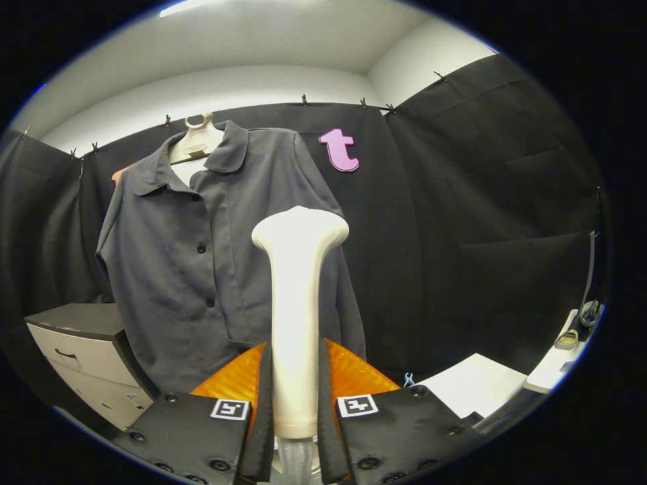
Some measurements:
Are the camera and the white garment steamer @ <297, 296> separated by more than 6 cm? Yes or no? Yes.
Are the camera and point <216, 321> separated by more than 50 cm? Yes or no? No.
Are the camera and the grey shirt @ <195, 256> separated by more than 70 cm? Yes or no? No.
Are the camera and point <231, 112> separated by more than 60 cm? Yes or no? Yes.
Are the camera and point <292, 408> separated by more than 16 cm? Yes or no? No.
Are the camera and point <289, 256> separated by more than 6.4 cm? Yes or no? Yes.
